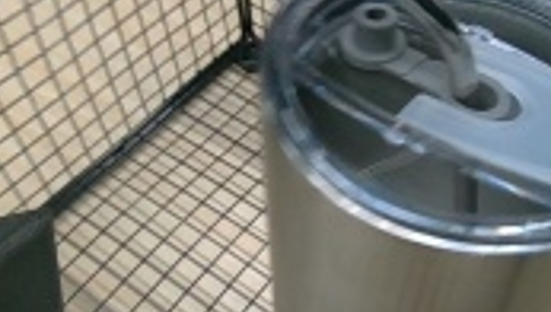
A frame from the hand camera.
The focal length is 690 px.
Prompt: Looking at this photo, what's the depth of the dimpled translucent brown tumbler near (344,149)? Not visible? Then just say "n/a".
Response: n/a

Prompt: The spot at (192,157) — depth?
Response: Looking through the camera, the spot at (192,157) is about 351 mm away.

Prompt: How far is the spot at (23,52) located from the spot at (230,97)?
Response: The Euclidean distance from the spot at (23,52) to the spot at (230,97) measures 126 mm.

